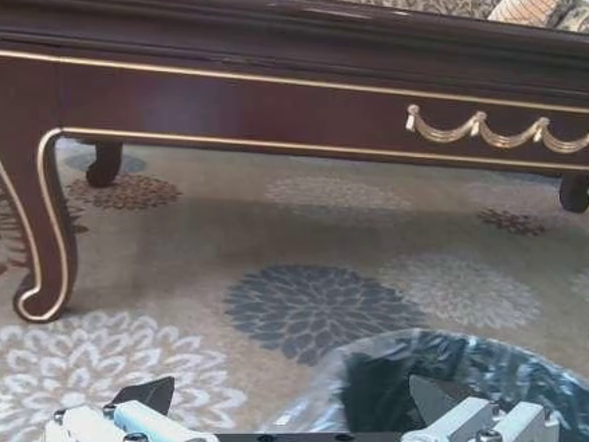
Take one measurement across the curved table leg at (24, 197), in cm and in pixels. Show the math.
Actual span ≈ 40.7 cm
Endpoints: (8, 51), (39, 322)
Span in the image = √((39 − 8)² + (322 − 51)²) = 273 px
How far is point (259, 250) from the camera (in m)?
1.204
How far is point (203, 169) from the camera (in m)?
1.735
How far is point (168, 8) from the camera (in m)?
0.660
